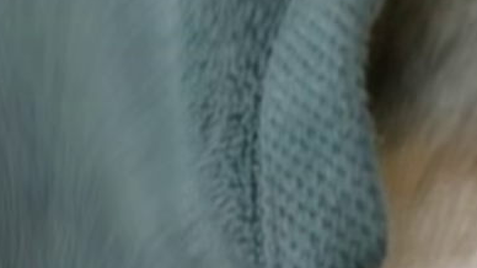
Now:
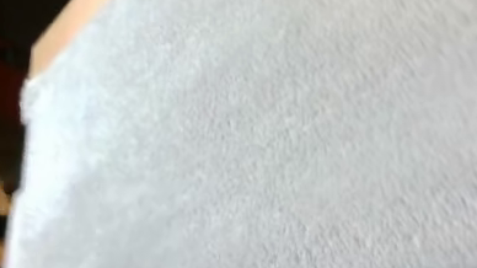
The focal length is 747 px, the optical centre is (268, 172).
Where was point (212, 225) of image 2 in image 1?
out of view
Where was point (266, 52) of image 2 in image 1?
out of view
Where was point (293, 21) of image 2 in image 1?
out of view
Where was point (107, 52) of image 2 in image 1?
out of view
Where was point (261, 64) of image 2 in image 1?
out of view
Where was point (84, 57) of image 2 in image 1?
out of view
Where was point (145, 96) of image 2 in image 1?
out of view
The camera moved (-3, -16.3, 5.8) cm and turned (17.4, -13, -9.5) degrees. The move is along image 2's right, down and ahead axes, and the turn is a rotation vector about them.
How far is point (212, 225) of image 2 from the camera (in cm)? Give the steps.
Same point in image 1: out of view, so can't triangulate
Estimated depth ≈ 34.7 cm
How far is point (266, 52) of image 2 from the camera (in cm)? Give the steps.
Same point in image 1: out of view, so can't triangulate
Estimated depth ≈ 33.2 cm
